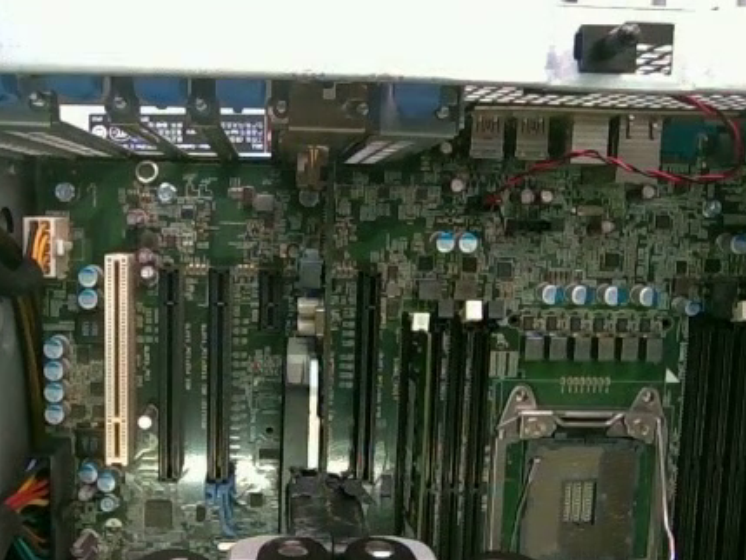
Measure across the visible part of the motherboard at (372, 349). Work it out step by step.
True size: about 29.1 cm
Edges: (46, 333), (730, 368)
Size in pixels = sqrt((730 - 46)^2 + (368 - 333)^2) = 685 px
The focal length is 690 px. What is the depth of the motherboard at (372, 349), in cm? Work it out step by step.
Distance = focal length * true size / size in pixels = 690 * 29.1 / 685 = 29.3 cm
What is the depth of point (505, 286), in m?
0.29
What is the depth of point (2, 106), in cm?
17.1
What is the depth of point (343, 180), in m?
0.28
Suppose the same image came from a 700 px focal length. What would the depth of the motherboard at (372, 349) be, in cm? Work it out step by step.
Distance = focal length * true size / size in pixels = 700 * 29.1 / 685 = 29.7 cm
